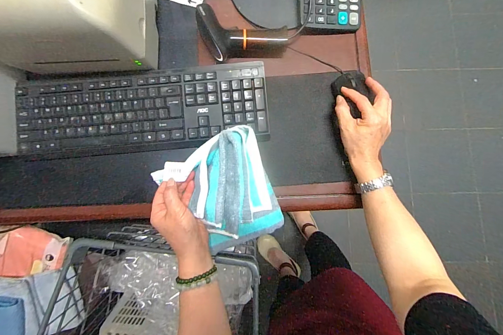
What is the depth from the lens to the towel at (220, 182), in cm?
39.1
